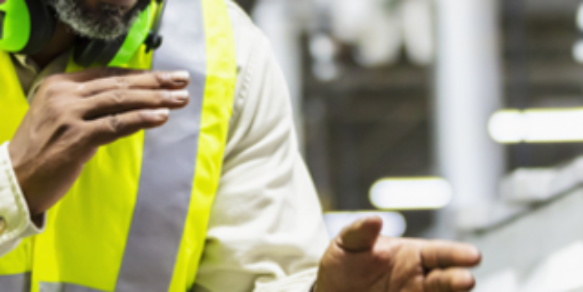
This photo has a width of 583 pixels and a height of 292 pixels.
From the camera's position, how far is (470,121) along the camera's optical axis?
578 cm

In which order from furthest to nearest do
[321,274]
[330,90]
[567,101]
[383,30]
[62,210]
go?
[567,101]
[330,90]
[383,30]
[62,210]
[321,274]

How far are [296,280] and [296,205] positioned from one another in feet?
0.54

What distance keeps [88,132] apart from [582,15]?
4153 millimetres

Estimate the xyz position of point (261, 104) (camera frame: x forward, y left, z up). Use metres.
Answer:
(2.14, 0.05, 0.07)

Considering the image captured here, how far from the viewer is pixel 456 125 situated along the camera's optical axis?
5834 mm

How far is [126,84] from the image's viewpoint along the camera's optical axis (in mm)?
1745

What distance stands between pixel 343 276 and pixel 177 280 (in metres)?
0.47

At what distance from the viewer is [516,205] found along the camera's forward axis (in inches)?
106

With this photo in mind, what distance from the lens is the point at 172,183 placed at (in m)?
2.01

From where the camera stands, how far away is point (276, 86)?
86.2 inches

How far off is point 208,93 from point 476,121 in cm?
384

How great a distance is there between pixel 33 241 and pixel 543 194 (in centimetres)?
99

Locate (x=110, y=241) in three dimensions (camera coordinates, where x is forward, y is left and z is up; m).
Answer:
(1.99, 0.27, -0.14)

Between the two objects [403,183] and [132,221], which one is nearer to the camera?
[132,221]

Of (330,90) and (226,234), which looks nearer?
(226,234)

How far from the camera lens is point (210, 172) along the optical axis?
6.67ft

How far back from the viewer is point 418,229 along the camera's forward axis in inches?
782

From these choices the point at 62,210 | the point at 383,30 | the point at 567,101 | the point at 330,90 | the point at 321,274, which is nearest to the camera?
the point at 321,274

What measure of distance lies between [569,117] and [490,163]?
4.38 meters

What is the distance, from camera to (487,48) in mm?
5831

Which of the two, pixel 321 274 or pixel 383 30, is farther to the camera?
pixel 383 30

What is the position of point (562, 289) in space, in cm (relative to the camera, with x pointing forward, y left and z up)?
(215, -44, -23)
